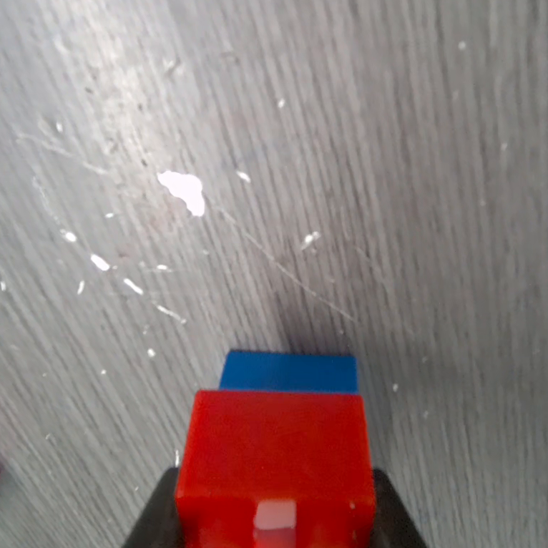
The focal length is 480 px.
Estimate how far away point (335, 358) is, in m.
0.113
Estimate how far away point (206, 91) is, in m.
0.088
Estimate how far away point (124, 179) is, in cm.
9.8
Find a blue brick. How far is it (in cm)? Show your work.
Location: (257, 370)
Opposite edges: (223, 370), (357, 374)
Apparent size = √((357 − 223)² + (374 − 370)²) = 134 px
Real size ≈ 3.1 cm
Depth = focal length × real size ÷ apparent size = 480 × 3.1 ÷ 134 = 11.1 cm
